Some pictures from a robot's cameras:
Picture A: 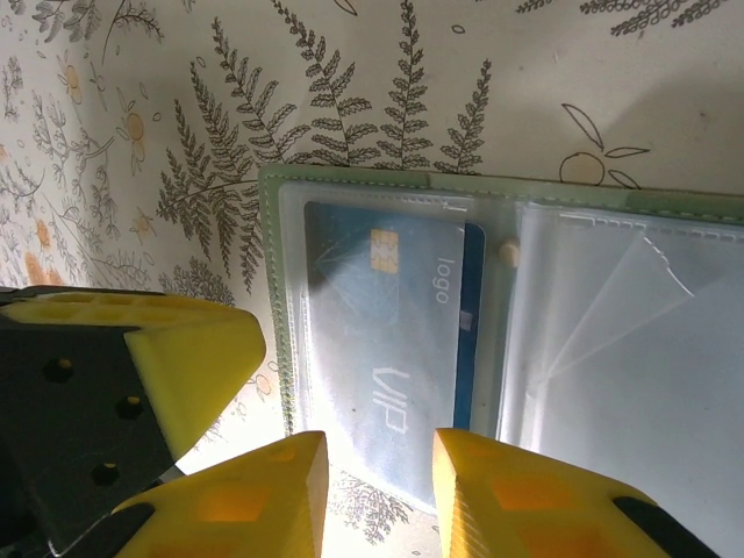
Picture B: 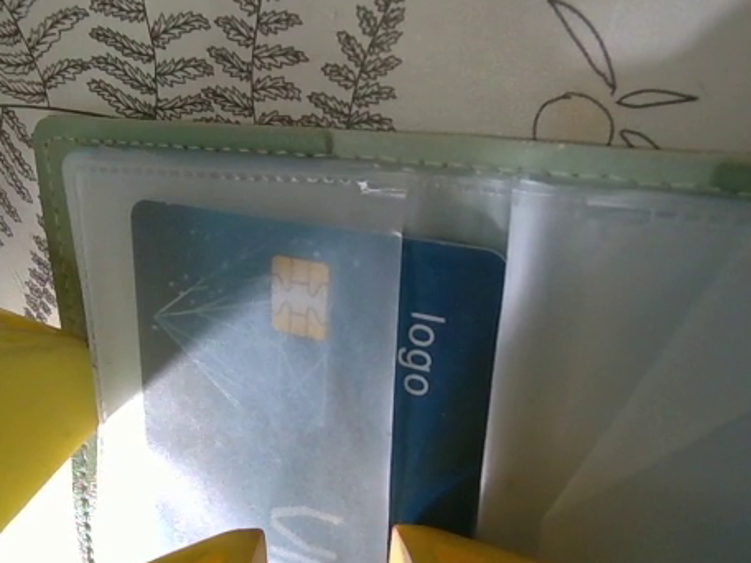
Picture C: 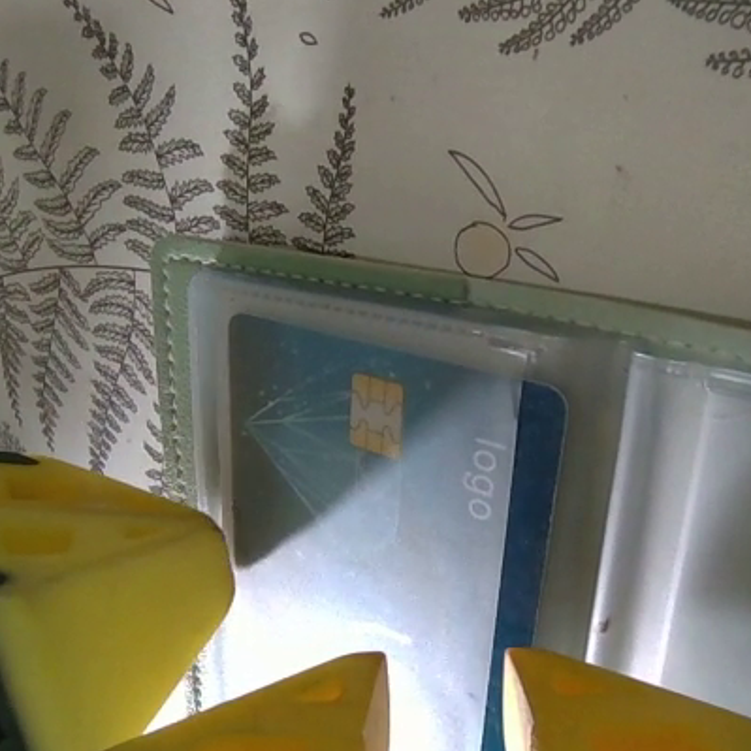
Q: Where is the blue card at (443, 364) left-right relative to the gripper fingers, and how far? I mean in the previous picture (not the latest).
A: 1.4 centimeters to the right
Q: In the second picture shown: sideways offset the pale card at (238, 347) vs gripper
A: 1.4 centimeters to the left
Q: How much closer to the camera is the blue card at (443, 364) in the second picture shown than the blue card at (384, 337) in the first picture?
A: 4.1 centimeters
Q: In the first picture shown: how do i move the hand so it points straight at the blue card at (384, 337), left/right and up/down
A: 0.1 centimeters to the right; 0.4 centimeters up
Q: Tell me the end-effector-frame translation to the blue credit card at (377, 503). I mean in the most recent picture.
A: 1.0 centimeters to the left; 1.1 centimeters up; 2.5 centimeters forward
